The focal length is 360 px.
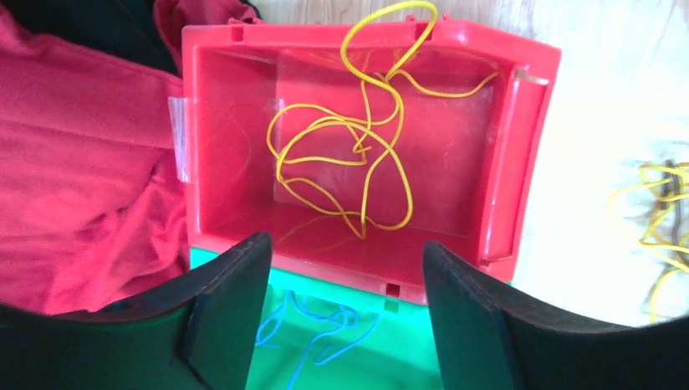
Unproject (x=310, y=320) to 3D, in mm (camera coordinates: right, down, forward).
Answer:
(-27, 101, 287)

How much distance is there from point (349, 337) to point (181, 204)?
0.552 feet

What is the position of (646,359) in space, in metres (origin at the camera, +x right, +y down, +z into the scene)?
(0.035, 0.019, 0.041)

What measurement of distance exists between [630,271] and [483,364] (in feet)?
0.588

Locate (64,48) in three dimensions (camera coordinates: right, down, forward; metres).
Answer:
(-0.115, -0.060, 0.149)

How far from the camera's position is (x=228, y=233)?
0.210 meters

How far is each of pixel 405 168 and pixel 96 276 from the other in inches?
9.35

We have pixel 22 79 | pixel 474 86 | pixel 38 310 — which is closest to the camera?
pixel 22 79

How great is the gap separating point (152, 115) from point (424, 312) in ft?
0.553

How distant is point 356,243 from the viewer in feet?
0.687

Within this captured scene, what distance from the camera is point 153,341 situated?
0.202 ft

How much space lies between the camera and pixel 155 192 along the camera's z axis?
0.269 meters

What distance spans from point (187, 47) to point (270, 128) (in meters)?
0.077

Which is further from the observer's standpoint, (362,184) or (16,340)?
(362,184)

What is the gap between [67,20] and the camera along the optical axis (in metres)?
0.150

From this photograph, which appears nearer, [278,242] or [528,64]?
[528,64]

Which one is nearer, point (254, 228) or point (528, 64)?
point (528, 64)

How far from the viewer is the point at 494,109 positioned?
0.192m

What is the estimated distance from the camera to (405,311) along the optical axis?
0.560 feet

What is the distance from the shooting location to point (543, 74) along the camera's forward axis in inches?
6.50

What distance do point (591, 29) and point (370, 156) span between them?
13.8 cm

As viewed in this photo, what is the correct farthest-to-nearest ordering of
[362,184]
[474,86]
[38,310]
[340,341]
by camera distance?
[38,310] > [340,341] > [362,184] > [474,86]

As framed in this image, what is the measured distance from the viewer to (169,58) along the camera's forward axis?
22.7cm
